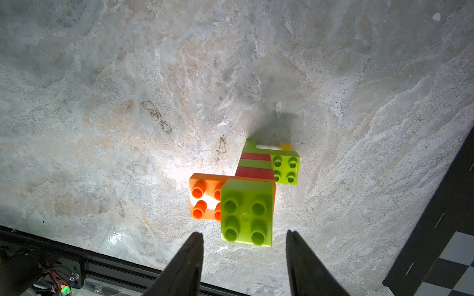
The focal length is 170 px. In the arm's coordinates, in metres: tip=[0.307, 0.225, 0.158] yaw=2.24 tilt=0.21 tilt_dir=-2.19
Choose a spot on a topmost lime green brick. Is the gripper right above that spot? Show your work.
Topmost lime green brick: at (285, 157)
Where the gripper would land: (243, 235)
Gap right in the image ≈ 0.040 m
Gap up in the image ≈ 0.015 m
Image right, in the arm's axes = (cos(yaw), sin(yaw)) = (cos(2.24), sin(2.24)) = (-0.620, 0.784)
Image up, in the arm's axes = (-sin(yaw), cos(yaw)) = (-0.784, -0.620)
Move = gap right × image right + gap up × image up = 0.040 × (-0.620, 0.784) + 0.015 × (-0.784, -0.620) = (-0.037, 0.022) m
Target = tip + move = (0.307, 0.225) + (-0.037, 0.022) = (0.270, 0.247) m
Length of the move = √((-0.037)² + 0.022²) = 0.043 m
Lined up (within 0.02 m)? 0.043 ≥ 0.02, so no
